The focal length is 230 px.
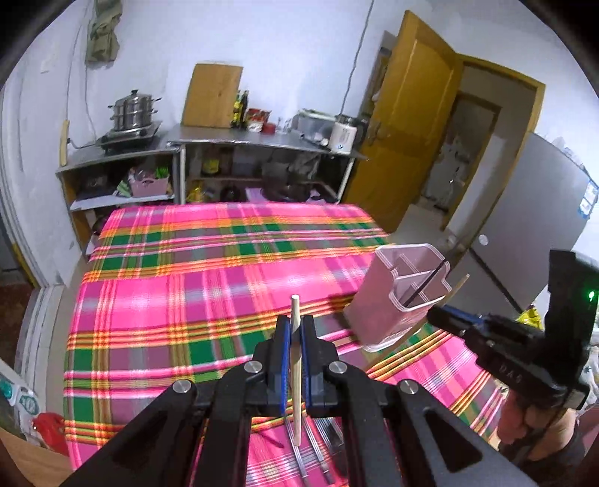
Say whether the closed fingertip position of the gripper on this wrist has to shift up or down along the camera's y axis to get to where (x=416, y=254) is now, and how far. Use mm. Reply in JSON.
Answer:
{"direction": "up", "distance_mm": 48}

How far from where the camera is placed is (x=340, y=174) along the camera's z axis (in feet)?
4.897

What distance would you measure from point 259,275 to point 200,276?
0.106 m

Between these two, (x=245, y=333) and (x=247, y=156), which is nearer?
(x=245, y=333)

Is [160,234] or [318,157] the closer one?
[160,234]

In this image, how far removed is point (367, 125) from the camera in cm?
120.3

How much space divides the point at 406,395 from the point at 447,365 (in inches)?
16.26

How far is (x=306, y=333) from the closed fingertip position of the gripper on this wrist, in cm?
3.0

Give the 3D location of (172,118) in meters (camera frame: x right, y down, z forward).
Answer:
(-0.808, -0.933, 1.120)

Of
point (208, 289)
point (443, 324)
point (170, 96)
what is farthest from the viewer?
point (170, 96)

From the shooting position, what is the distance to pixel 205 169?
134.0 cm

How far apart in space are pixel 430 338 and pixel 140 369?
0.501m

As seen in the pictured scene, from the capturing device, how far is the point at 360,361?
32.7 centimetres

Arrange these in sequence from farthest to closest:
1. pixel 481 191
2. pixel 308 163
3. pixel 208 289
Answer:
pixel 481 191
pixel 308 163
pixel 208 289

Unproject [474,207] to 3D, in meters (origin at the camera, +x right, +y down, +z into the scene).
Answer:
(2.276, -0.700, 2.236)

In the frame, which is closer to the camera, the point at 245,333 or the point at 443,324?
the point at 443,324

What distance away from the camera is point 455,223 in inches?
101.49

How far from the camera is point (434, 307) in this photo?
176 mm

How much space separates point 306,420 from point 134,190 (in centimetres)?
124.6

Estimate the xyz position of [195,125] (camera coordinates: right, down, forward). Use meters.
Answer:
(-0.650, -0.871, 1.178)

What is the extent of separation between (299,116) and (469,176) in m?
2.388

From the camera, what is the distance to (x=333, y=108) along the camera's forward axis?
4.809 ft

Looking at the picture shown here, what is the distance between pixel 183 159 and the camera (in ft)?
3.219

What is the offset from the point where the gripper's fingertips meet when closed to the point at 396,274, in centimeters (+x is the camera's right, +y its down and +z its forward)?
(13.1, -1.9, 15.3)

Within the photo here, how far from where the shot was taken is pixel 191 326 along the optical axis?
0.305 metres

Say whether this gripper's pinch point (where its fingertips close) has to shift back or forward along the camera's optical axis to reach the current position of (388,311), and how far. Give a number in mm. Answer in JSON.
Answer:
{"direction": "forward", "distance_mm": 170}

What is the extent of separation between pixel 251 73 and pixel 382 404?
5.484 ft
